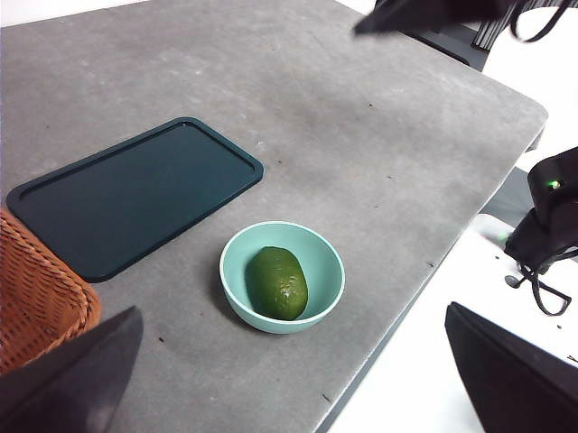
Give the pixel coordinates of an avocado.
(276, 282)
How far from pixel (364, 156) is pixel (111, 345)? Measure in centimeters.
Approximately 56.7 centimeters
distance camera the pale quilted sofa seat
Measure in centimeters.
Pale quilted sofa seat not visible
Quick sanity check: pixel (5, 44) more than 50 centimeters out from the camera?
Yes
